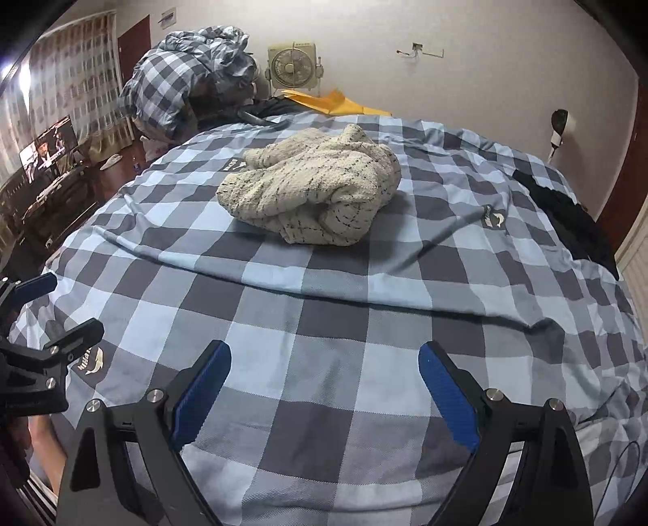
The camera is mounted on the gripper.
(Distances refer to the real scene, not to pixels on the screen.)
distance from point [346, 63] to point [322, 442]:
208 cm
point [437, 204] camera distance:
42 cm
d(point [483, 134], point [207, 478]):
232 cm
